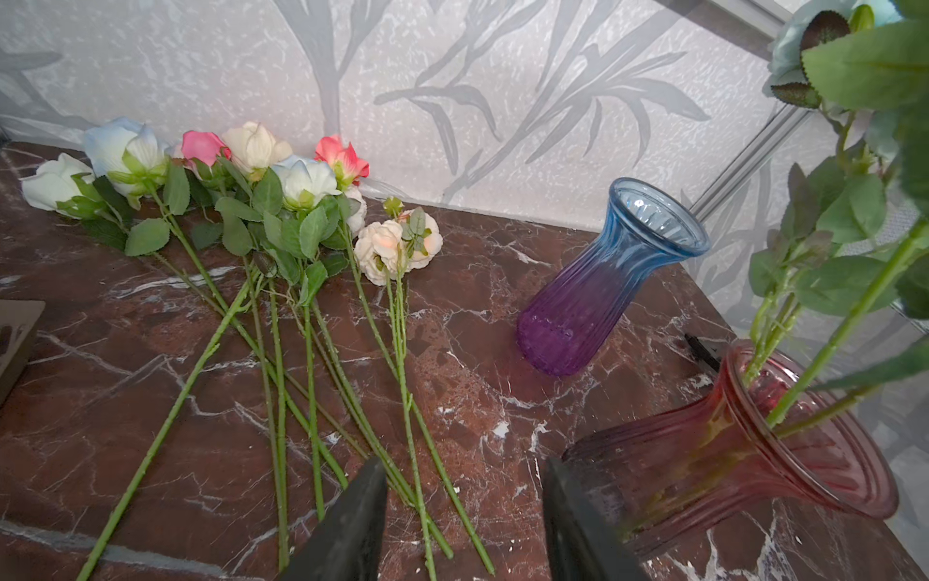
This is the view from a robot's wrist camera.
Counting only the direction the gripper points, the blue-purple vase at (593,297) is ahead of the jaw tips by 24.2 centimetres.
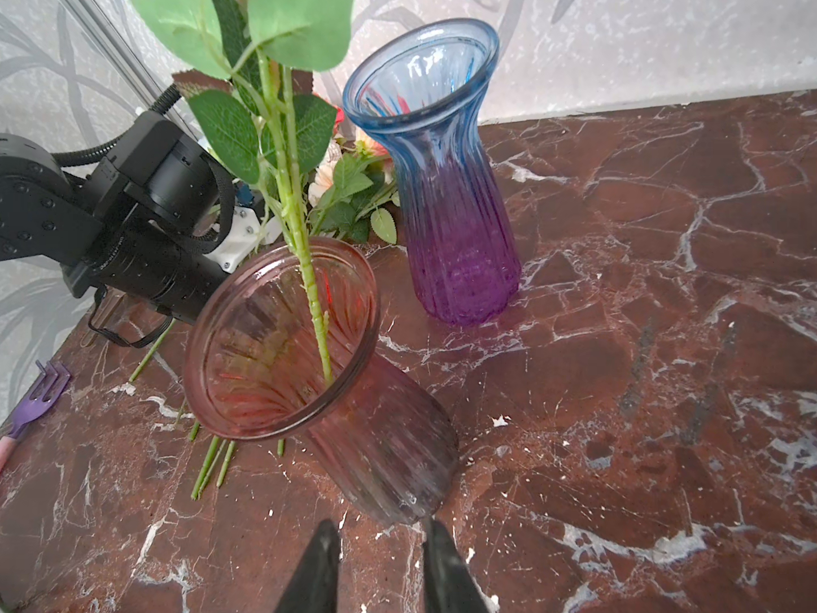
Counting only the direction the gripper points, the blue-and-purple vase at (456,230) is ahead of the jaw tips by 23.3 centimetres.
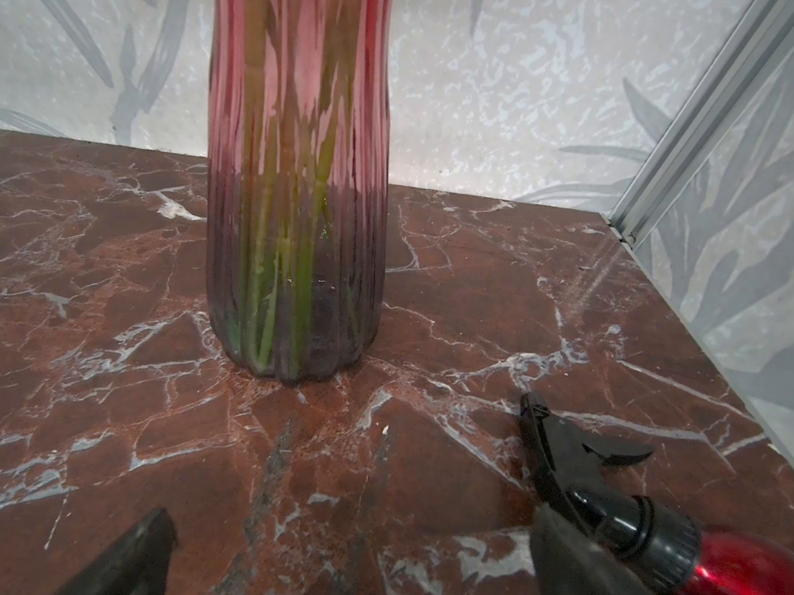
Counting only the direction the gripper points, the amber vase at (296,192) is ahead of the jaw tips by 8.8 centimetres.
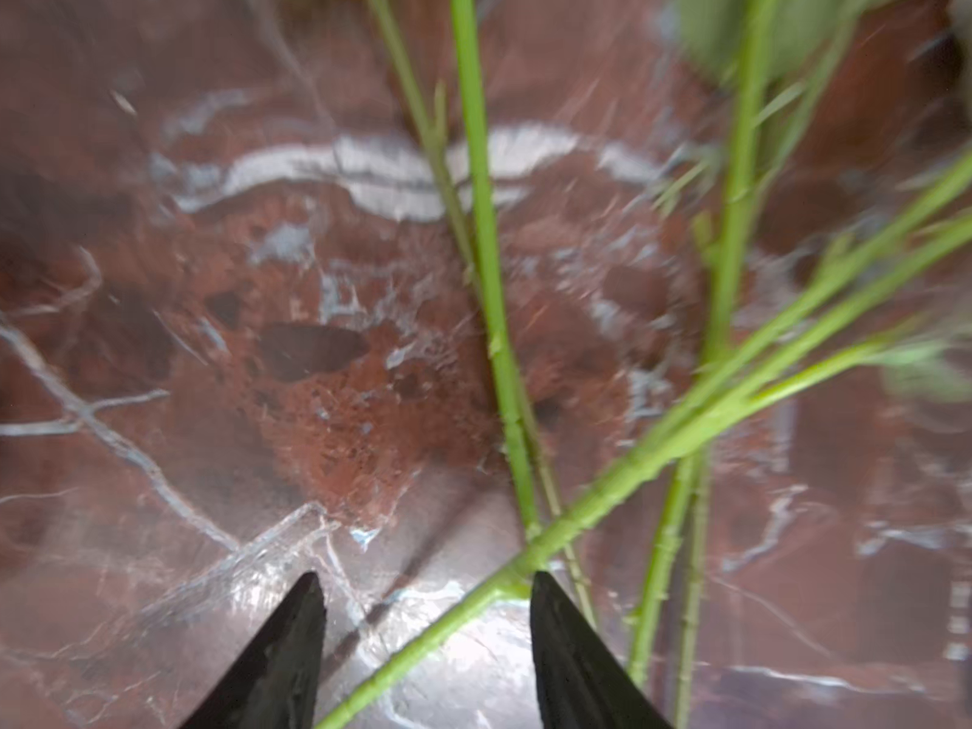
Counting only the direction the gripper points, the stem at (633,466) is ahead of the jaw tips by 3.2 centimetres.
